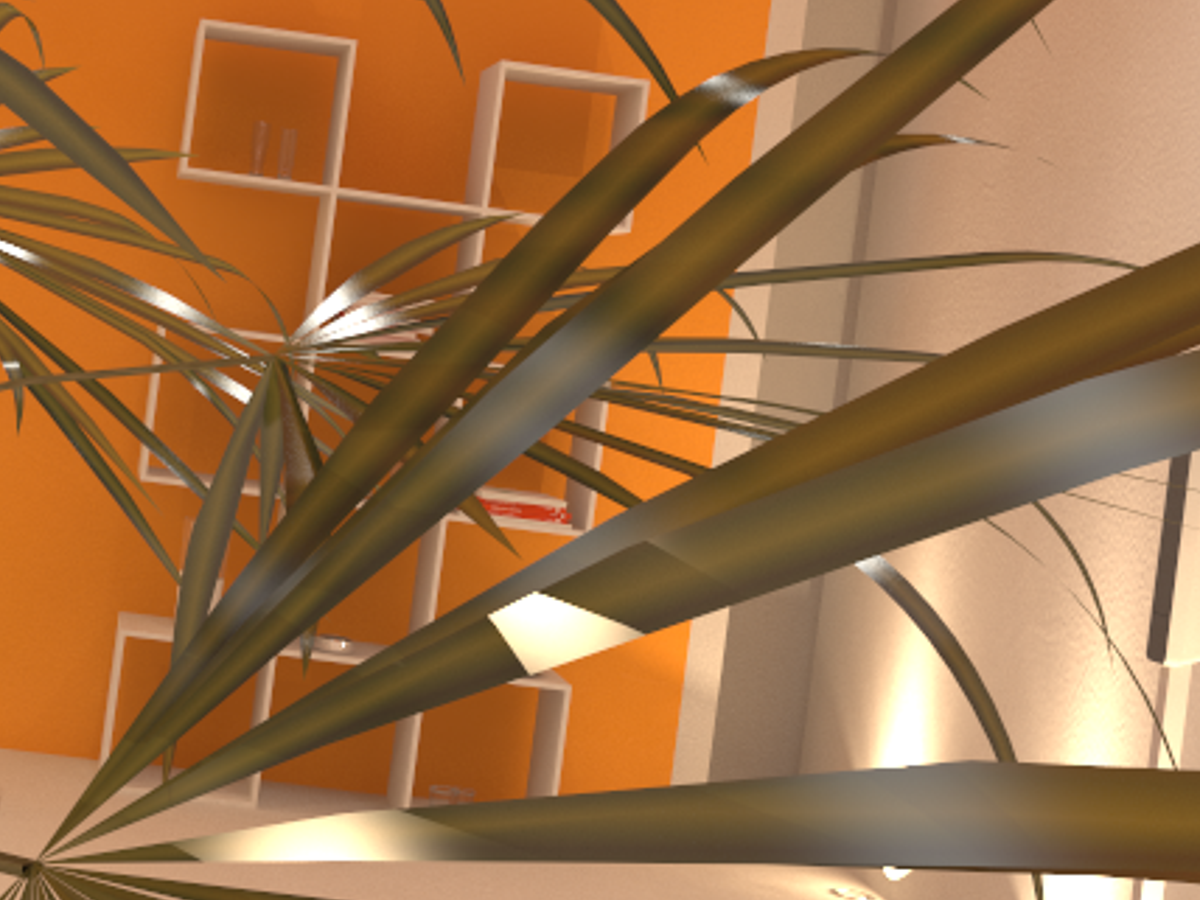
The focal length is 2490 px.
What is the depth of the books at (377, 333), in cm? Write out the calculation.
Edge pixels: (340, 336), (427, 334)
True span: about 23.2 cm
Span in the image = sqrt((427 - 340)^2 + (336 - 334)^2) = 87 px
Depth = focal length * true span / span in the image = 2490 * 23.2 / 87 = 664.0 cm
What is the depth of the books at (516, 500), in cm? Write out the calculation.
Edge pixels: (477, 496), (566, 508)
True span: about 23.6 cm
Span in the image = sqrt((566 - 477)^2 + (508 - 496)^2) = 90 px
Depth = focal length * true span / span in the image = 2490 * 23.6 / 90 = 652.9 cm
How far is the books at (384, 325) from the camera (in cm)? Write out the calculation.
Edge pixels: (324, 328), (432, 329)
True span: about 28.6 cm
Span in the image = sqrt((432 - 324)^2 + (329 - 328)^2) = 108 px
Depth = focal length * true span / span in the image = 2490 * 28.6 / 108 = 659.4 cm
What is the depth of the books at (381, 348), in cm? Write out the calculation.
Edge pixels: (341, 347), (411, 354)
True span: about 18.5 cm
Span in the image = sqrt((411 - 341)^2 + (354 - 347)^2) = 70 px
Depth = focal length * true span / span in the image = 2490 * 18.5 / 70 = 658.1 cm
